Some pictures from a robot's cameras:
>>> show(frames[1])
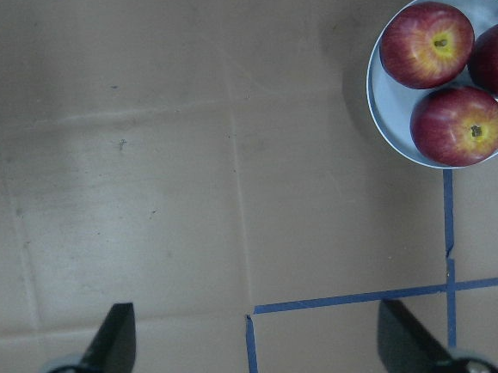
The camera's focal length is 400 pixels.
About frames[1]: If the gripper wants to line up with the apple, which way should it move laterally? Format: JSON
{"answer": "right"}

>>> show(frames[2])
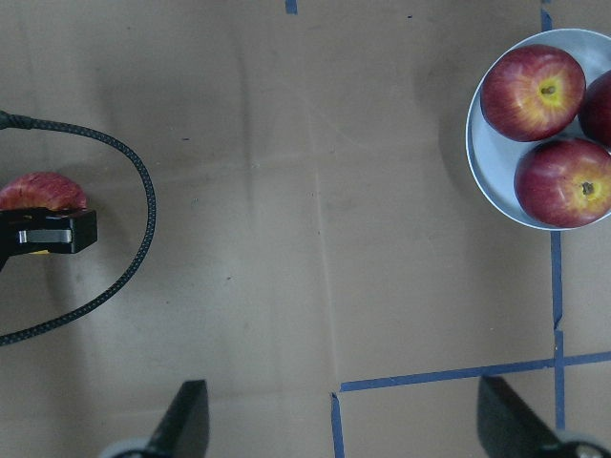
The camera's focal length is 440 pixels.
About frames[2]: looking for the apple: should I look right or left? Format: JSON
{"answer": "right"}

